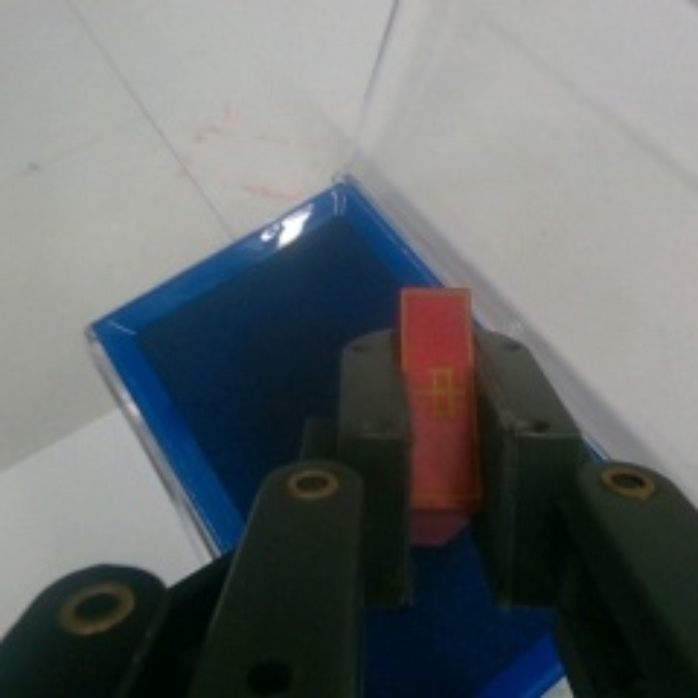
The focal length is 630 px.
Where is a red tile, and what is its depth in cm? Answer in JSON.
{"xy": [437, 394], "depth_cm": 9.2}
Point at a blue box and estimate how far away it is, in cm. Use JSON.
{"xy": [239, 335], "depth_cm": 16.3}
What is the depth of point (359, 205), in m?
0.18
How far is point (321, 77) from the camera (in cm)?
22.7
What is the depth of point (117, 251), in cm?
19.6
